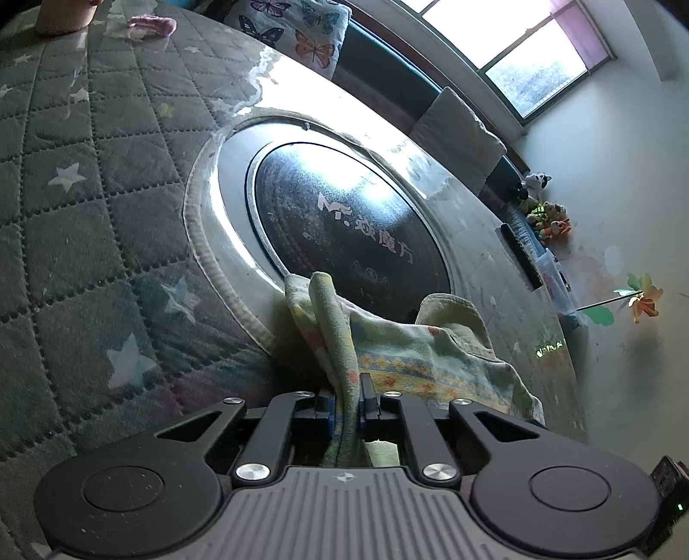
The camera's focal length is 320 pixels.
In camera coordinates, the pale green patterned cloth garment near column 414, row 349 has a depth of 20 centimeters.
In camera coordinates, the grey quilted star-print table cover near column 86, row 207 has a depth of 12 centimeters.
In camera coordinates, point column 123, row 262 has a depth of 13 centimeters.
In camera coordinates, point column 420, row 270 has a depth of 32 centimeters.
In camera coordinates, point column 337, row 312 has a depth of 16 centimeters.
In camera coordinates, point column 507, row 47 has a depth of 177 centimeters.
